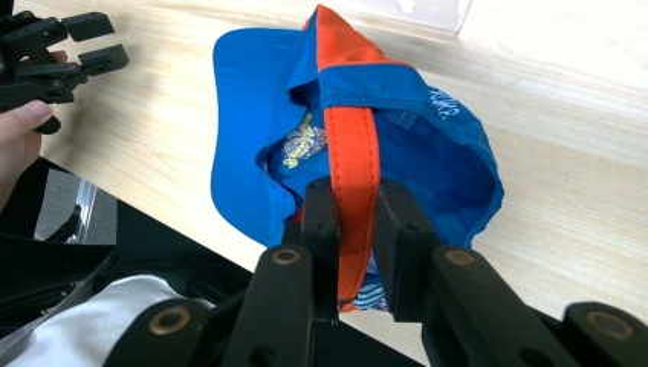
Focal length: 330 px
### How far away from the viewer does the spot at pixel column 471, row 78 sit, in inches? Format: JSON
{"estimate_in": 9.4}

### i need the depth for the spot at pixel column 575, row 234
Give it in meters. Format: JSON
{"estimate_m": 0.219}

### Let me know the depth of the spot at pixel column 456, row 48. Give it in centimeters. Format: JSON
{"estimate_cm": 24.3}

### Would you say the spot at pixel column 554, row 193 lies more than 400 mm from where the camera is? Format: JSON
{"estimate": false}

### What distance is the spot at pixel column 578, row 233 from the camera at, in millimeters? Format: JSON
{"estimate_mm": 218}

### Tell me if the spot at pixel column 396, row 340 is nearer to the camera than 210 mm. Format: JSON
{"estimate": false}

